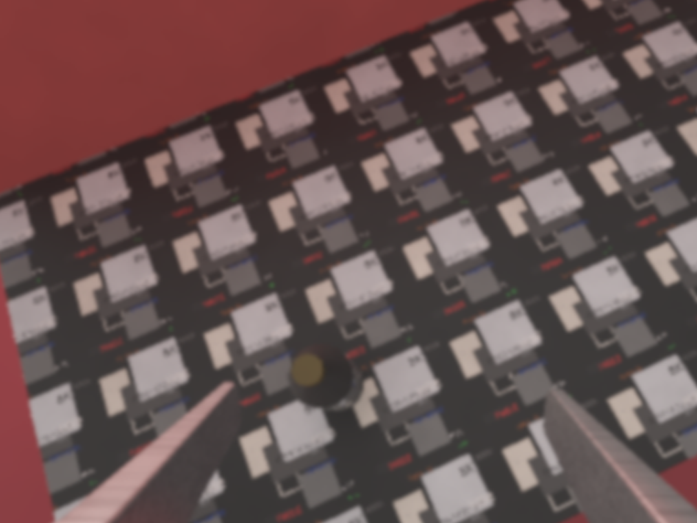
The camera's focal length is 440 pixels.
Input: Between pixel (38, 29) and pixel (559, 45), which is further from where the shot was taken?
Output: pixel (559, 45)
Input: How much distance separates the camera from the bottle near (331, 380)?
Output: ~44.3 cm
Input: For this photo, is pixel (691, 9) or pixel (140, 14) closer to the camera?
Output: pixel (140, 14)
Input: Depth estimate for pixel (245, 380), please.
Output: ~62.4 cm
Input: distance the bottle near (331, 380) and pixel (559, 45)
Output: ~68.5 cm
Input: What is the direct line distance between pixel (47, 243) and pixel (140, 14)?
Output: ~37.3 cm
